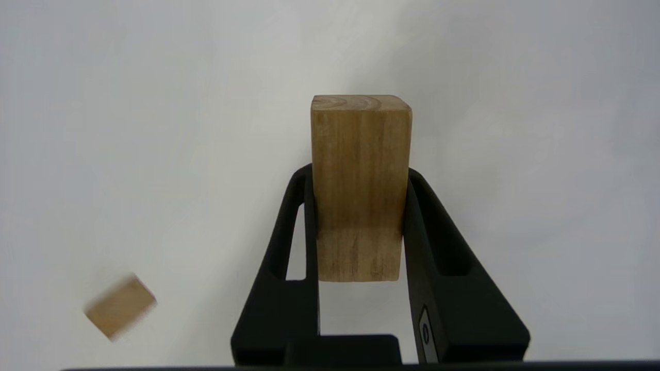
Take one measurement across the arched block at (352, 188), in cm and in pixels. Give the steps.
Actual size ≈ 2.8 cm
Opposite edges: (313, 188), (407, 188)
Apparent size = 407 − 313 = 94 px
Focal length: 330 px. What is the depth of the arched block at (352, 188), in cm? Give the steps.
Distance from the camera = focal length × actual size ÷ apparent size = 330 × 2.8 ÷ 94 = 9.8 cm
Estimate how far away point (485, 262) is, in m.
0.211
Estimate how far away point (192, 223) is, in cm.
21.1
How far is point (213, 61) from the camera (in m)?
0.180
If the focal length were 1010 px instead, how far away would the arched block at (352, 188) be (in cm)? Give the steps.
Distance from the camera = focal length × actual size ÷ apparent size = 1010 × 2.8 ÷ 94 = 30.1 cm
